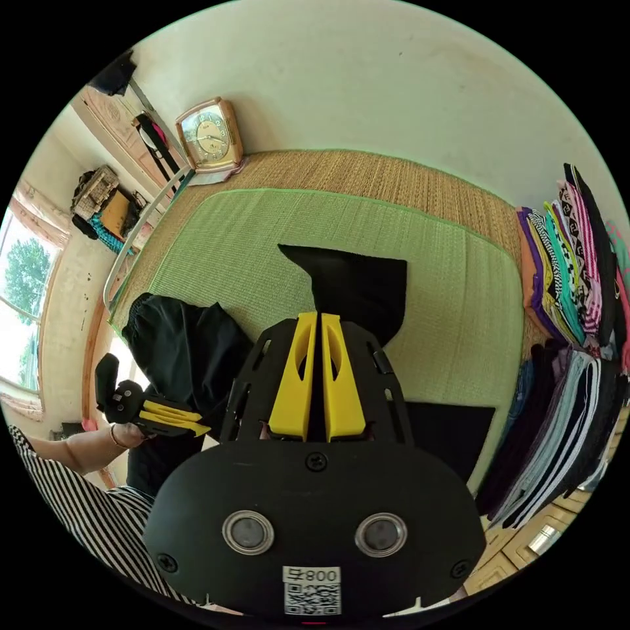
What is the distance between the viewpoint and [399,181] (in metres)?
0.433

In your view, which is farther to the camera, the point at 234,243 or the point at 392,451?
the point at 234,243

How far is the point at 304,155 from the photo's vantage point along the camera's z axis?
532 millimetres

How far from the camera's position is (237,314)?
0.417 m

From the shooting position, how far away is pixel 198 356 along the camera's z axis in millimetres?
371

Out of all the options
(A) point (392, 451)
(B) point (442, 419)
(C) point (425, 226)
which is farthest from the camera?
(C) point (425, 226)

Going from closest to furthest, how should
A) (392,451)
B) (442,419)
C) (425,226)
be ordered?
(392,451) < (442,419) < (425,226)

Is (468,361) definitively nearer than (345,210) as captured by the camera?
Yes

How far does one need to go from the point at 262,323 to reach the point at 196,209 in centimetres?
61.9

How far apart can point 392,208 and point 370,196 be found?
0.073 meters

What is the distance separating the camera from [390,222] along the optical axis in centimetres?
40.4

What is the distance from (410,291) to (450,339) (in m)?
0.132

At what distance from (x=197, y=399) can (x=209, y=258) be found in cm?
39.5

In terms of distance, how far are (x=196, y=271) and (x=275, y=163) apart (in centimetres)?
50.3

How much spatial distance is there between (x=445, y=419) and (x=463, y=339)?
0.549 feet

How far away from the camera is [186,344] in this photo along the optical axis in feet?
1.296

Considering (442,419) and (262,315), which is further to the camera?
(262,315)

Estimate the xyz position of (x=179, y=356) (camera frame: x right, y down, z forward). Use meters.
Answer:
(-0.362, 0.094, 0.396)

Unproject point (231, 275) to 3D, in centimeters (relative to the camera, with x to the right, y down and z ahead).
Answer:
(-23.0, -11.8, 44.8)

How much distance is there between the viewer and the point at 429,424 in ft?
0.927

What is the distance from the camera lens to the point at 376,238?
0.401m

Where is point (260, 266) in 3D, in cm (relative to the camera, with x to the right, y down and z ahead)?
(-14.3, -13.5, 43.7)

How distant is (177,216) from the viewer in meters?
0.595
